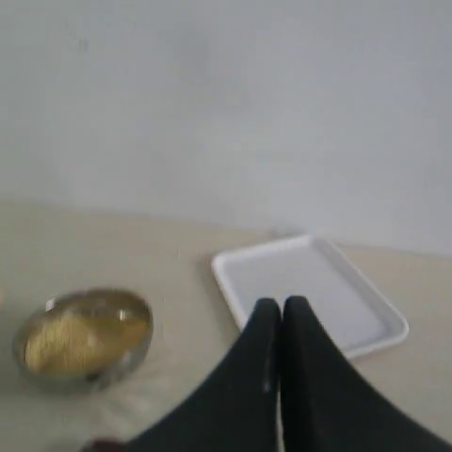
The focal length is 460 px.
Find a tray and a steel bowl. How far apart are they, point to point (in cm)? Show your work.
Tray: pixel (306, 266), depth ≈ 68.9 cm
Steel bowl: pixel (121, 303), depth ≈ 54.6 cm
Difference in the image plane ≈ 22.4 cm
Depth difference = 68.9 − 54.6 = 14.3 cm
Distance = √(difference in the image plane² + depth difference²) = √(22.4² + 14.3²) = 26.6 cm
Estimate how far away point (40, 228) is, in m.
0.78
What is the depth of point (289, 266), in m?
0.69
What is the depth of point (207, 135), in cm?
69.5
